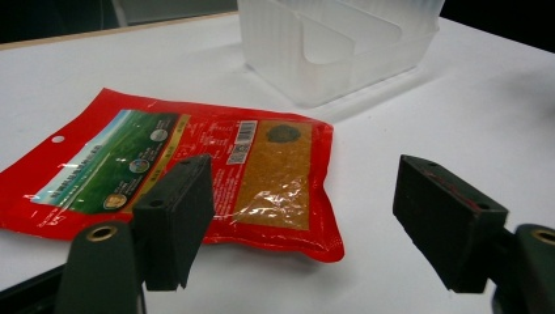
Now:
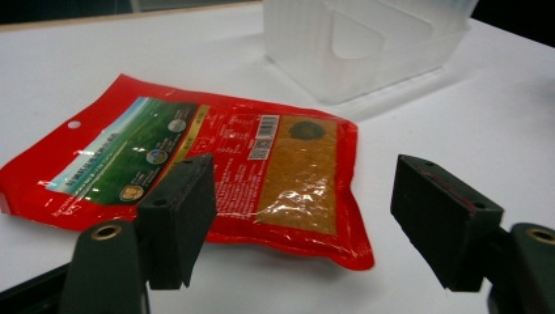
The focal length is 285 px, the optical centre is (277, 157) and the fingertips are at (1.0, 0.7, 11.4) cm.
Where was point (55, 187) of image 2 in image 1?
[40, 200]
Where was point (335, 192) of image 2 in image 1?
[309, 191]
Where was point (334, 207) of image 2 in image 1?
[307, 204]
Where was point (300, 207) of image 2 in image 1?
[275, 206]
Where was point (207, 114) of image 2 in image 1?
[188, 123]
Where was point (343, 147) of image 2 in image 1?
[318, 147]
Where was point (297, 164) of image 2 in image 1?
[273, 166]
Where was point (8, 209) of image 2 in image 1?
out of view
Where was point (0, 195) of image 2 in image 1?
out of view
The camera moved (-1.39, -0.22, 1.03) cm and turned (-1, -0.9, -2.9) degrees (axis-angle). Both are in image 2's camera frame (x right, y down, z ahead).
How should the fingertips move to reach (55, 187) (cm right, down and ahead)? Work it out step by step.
Same point in image 1: (40, 200)
Lens distortion: small
Without the rotation = (40, 200) rotated by (1, 0.9, 2.9) degrees = (46, 183)
Shift in x = 46 - 55 = -9 px, too small to triangulate
Depth ≈ 17.8 cm
Right of the camera = (x - centre x) × depth / focal length = (55 - 277) × 17.8 / 285 = -13.9 cm
Down from the camera = (y - centre y) × depth / focal length = (187 - 157) × 17.8 / 285 = 1.9 cm
From the fingertips = (right, down, depth) - fingertips = (-13.9, 1.9, 17.8) - (1.0, 0.7, 11.4) = (-14.9, 1.2, 6.4) cm
Between the fingers? no
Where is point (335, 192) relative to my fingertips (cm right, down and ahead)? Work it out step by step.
Same point in image 1: (309, 191)
Lens distortion: small
Without the rotation = (309, 191) rotated by (1, 0.9, 2.9) degrees = (312, 188)
Shift in x = 312 - 335 = -23 px
Pixels from centre = 312 - 277 = 35 px
Depth = (focal length × move right - pixels from centre × move ahead) / shift = (285 × (-1.39) - 35 × 1.03) / (-23) = (-396.15 - 36.05) / (-23) = -432.2 / (-23) = 18.8 cm
Right of the camera = (x - centre x) × depth / focal length = (335 - 277) × 18.8 / 285 = 3.8 cm
Down from the camera = (y - centre y) × depth / focal length = (192 - 157) × 18.8 / 285 = 2.3 cm
From the fingertips = (right, down, depth) - fingertips = (3.8, 2.3, 18.8) - (1.0, 0.7, 11.4) = (2.8, 1.6, 7.4) cm
Between the fingers? no
